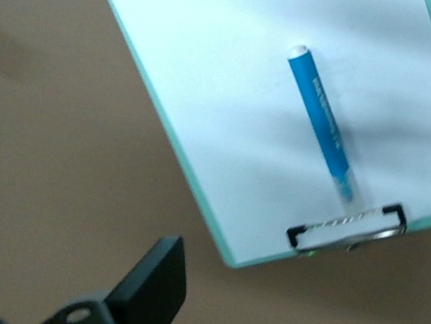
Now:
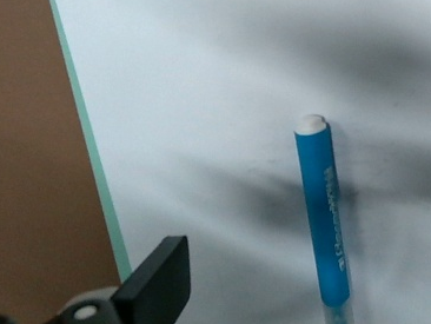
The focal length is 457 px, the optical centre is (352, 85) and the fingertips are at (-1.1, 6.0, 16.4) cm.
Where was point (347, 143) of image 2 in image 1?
[325, 61]
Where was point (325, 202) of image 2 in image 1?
[317, 101]
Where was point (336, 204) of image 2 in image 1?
[325, 103]
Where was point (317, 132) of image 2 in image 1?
[301, 55]
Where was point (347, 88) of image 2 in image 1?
[317, 23]
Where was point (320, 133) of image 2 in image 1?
[304, 56]
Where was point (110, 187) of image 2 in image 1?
[174, 127]
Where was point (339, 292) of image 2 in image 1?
[341, 165]
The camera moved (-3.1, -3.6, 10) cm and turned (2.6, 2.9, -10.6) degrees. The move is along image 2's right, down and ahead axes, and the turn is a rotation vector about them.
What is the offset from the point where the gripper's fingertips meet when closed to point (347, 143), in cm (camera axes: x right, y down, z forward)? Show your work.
Match in image 1: (325, 61)
Lens distortion: small
Without the rotation = (325, 61) rotated by (-2.6, -2.9, 10.6) degrees = (305, 75)
Disparity in y = 75 - 143 = -68 px
Pixels from centre = 75 - 85 = -10 px
Depth = (focal length × move down - pixels from centre × move ahead) / disparity = (457 × (-3.6) - (-10) × 10) / (-68) = (-1645.2 - (-100)) / (-68) = -1545.2 / (-68) = 22.7 cm
Right of the camera = (x - centre x) × depth / focal length = (347 - 352) × 22.7 / 457 = -0.2 cm
Down from the camera = (y - centre y) × depth / focal length = (143 - 85) × 22.7 / 457 = 2.9 cm
From the fingertips = (right, down, depth) - fingertips = (-0.2, 2.9, 22.7) - (-1.1, 6.0, 16.4) = (0.9, -3.1, 6.3) cm
If I closed now, would that point be between the fingertips? no
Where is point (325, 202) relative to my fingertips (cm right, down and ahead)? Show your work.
Match in image 1: (317, 101)
Lens distortion: small
Without the rotation = (317, 101) rotated by (-2.6, -2.9, 10.6) degrees = (289, 113)
Disparity in y = 113 - 202 = -89 px
Pixels from centre = 113 - 85 = 28 px
Depth = (focal length × move down - pixels from centre × move ahead) / disparity = (457 × (-3.6) - 28 × 10) / (-89) = (-1645.2 - 280) / (-89) = -1925.2 / (-89) = 21.6 cm
Right of the camera = (x - centre x) × depth / focal length = (325 - 352) × 21.6 / 457 = -1.3 cm
Down from the camera = (y - centre y) × depth / focal length = (202 - 85) × 21.6 / 457 = 5.5 cm
From the fingertips = (right, down, depth) - fingertips = (-1.3, 5.5, 21.6) - (-1.1, 6.0, 16.4) = (-0.2, -0.5, 5.2) cm
If I closed now, would that point be between the fingertips? no
